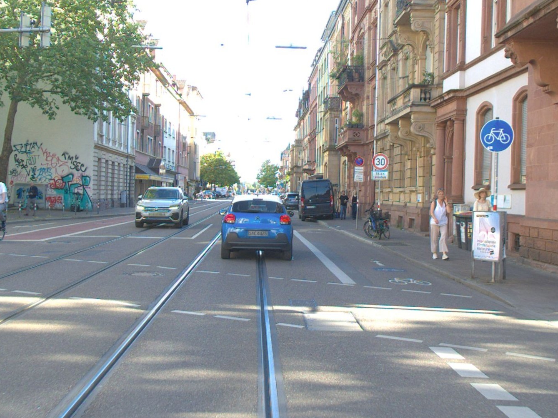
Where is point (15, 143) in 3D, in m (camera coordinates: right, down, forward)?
(-17.72, -4.19, 44.84)

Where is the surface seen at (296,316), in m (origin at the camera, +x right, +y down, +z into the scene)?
(0.22, 1.29, 8.55)

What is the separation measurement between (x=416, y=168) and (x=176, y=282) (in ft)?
64.7

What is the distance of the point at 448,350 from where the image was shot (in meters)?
7.00

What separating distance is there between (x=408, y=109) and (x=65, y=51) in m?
21.6

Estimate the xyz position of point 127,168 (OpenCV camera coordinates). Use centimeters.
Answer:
(-1301, -332, 5752)

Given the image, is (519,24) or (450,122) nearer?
(519,24)

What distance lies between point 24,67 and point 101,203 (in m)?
9.42

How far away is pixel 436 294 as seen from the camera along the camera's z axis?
36.4ft

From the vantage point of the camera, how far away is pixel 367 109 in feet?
136

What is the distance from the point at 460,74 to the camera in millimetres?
22442

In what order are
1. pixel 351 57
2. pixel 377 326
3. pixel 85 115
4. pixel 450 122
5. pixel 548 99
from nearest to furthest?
pixel 377 326 → pixel 548 99 → pixel 450 122 → pixel 85 115 → pixel 351 57

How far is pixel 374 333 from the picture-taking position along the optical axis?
25.4 ft

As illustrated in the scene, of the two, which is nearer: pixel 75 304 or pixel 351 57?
pixel 75 304

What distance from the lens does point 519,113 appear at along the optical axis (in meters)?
18.1

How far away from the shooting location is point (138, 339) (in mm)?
7128

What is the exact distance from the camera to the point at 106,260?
14830 millimetres

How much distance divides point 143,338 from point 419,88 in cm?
2002

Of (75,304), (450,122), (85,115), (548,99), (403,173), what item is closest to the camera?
(75,304)

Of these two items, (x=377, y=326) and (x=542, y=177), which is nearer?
(x=377, y=326)

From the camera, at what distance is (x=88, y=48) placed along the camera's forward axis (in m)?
36.8

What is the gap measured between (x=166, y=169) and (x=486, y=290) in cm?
6248

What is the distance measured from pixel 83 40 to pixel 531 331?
1288 inches
